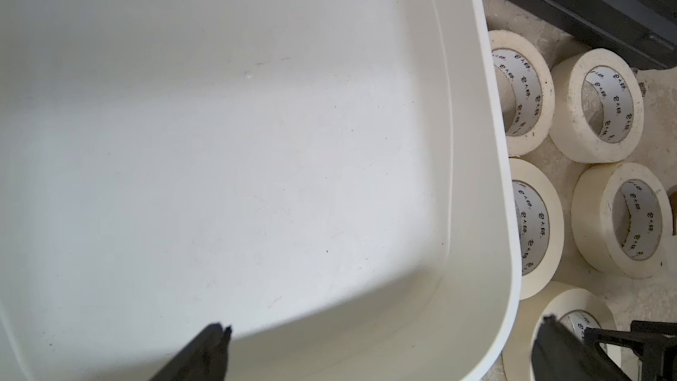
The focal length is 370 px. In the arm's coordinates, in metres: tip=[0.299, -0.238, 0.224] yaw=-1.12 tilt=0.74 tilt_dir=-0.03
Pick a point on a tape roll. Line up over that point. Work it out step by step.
Tape roll: pixel (597, 68)
Where the gripper would land: (286, 253)
Gap right in the image ≈ 0.323 m
Gap up in the image ≈ 0.172 m
Image right, in the arm's axes = (cos(yaw), sin(yaw)) = (cos(-1.12), sin(-1.12)) = (0.436, -0.900)
Image up, in the arm's axes = (-sin(yaw), cos(yaw)) = (0.900, 0.436)
Move = gap right × image right + gap up × image up = 0.323 × (0.436, -0.900) + 0.172 × (0.900, 0.436) = (0.296, -0.216) m
New position = tip + move = (0.299, -0.238) + (0.296, -0.216) = (0.595, -0.454) m
Length of the move = √(0.296² + (-0.216)²) = 0.366 m
Already lined up (within 0.02 m)? 0.366 ≥ 0.02, so no
